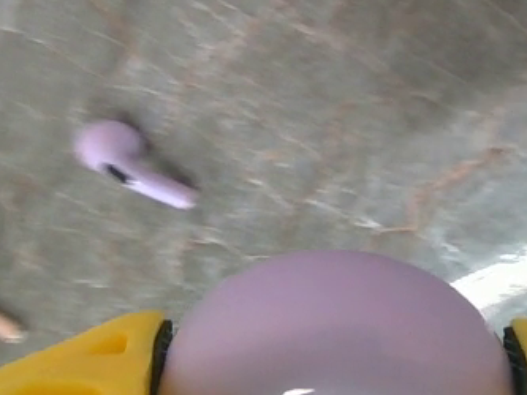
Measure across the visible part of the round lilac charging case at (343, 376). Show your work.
Real size ~ 4.3 cm
Edge pixels: (166, 376), (511, 376)
Apparent size = 511 - 166 = 345 px
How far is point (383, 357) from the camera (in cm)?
7.0
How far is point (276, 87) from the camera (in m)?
0.144
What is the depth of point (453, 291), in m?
0.079
